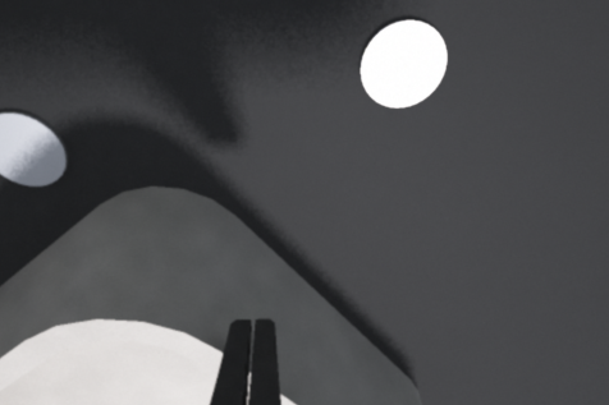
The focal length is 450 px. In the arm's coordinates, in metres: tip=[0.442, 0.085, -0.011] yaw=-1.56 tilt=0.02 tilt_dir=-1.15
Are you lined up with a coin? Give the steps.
Coin: at (403, 63)
Going straight down, the gripper lands at: (259, 203)
Error right in the picture ≈ 0.045 m
Error up in the picture ≈ 0.050 m
Picture right, in the arm's axes = (cos(yaw), sin(yaw)) = (cos(-1.56), sin(-1.56)) = (0.011, -1.000)
Picture up, in the arm's axes = (-sin(yaw), cos(yaw)) = (1.000, 0.011)
Move = error right * picture right + error up * picture up = 0.045 * (0.011, -1.000) + 0.050 * (1.000, 0.011) = (0.050, -0.044) m
Goal = tip + move = (0.442, 0.085) + (0.050, -0.044) = (0.492, 0.041) m
Distance to move = sqrt(0.050^2 + (-0.044)^2) = 0.067 m
Lined up (within 0.02 m)? 0.067 >= 0.02, so no
